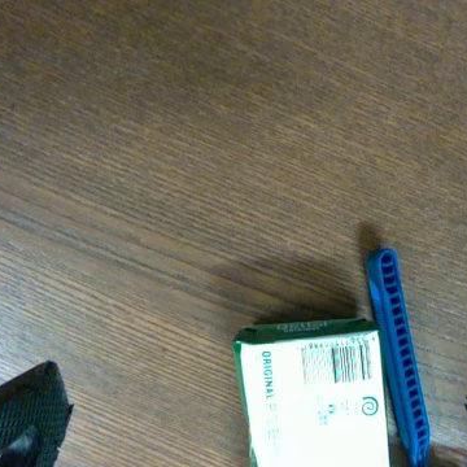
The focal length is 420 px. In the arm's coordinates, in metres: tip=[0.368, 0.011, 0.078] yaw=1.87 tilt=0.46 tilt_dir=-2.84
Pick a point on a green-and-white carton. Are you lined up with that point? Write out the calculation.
Green-and-white carton: at (308, 363)
Where the gripper would land: (271, 316)
Gap right in the image ~ 0.014 m
Gap up in the image ~ -0.014 m
Image right, in the arm's axes = (cos(yaw), sin(yaw)) = (cos(1.87), sin(1.87)) = (-0.295, 0.956)
Image up, in the arm's axes = (-sin(yaw), cos(yaw)) = (-0.956, -0.295)
Move = gap right * image right + gap up * image up = 0.014 * (-0.295, 0.956) + (-0.014) * (-0.956, -0.295) = (0.009, 0.018) m
Target = tip + move = (0.368, 0.011) + (0.009, 0.018) = (0.377, 0.029) m
Length of the move = sqrt(0.009**2 + 0.018**2) = 0.02012 m
Lined up (within 0.02 m)? 0.02012 >= 0.02, so no
